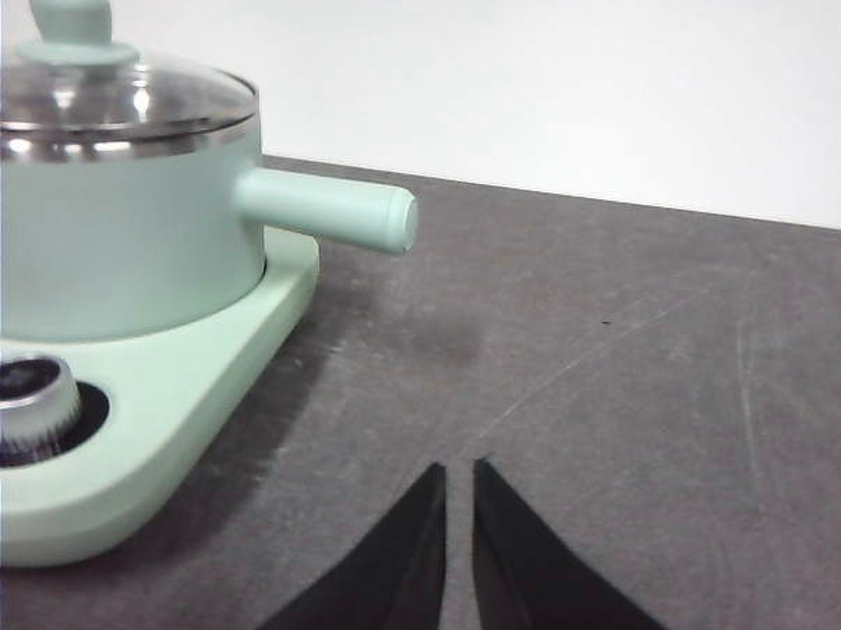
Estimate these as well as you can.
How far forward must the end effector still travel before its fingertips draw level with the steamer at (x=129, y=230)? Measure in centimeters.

15.9 centimetres.

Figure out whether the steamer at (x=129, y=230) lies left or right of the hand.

Left.

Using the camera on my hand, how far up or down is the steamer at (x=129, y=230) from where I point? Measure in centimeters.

1.6 centimetres up.

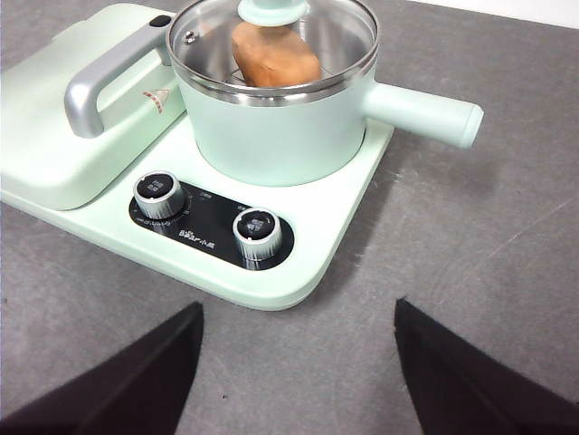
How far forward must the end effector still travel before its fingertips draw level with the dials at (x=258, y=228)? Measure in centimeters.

15.5 centimetres.

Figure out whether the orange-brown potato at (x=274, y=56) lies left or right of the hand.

Left.

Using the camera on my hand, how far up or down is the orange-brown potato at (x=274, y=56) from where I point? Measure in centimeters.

7.3 centimetres up.

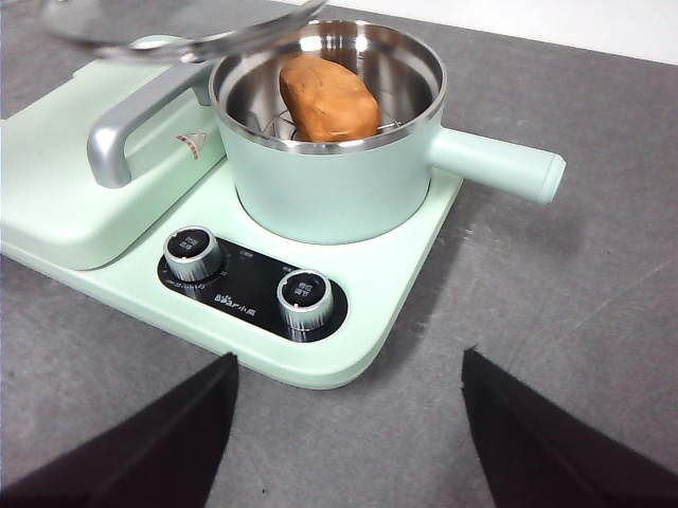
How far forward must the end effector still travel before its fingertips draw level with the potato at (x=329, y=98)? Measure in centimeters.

22.4 centimetres.

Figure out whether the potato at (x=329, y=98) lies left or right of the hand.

Left.

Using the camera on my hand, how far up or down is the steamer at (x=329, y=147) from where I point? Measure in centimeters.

2.9 centimetres up.

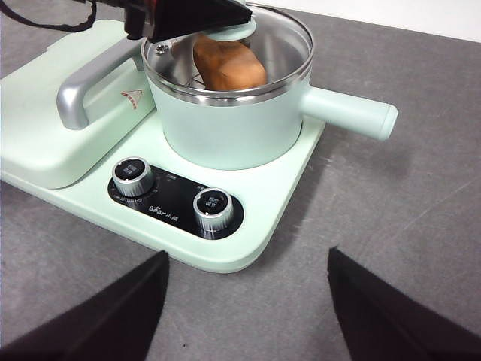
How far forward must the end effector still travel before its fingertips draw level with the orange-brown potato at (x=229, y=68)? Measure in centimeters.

22.3 centimetres.

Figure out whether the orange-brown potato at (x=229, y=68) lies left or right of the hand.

Left.

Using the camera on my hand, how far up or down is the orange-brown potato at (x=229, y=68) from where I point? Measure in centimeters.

5.5 centimetres up.

